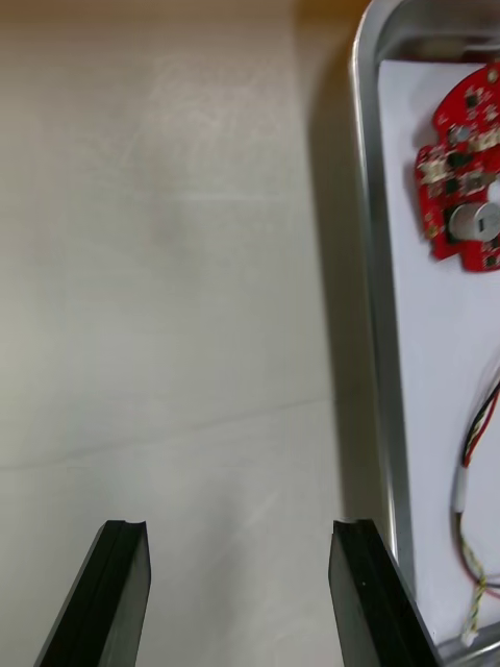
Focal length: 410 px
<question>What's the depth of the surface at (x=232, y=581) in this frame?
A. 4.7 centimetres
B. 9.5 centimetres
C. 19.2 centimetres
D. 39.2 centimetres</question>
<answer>C</answer>
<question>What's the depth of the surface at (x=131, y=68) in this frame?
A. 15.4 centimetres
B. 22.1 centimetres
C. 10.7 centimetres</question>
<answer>A</answer>
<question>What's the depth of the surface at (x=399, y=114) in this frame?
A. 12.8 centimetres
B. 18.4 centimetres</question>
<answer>B</answer>
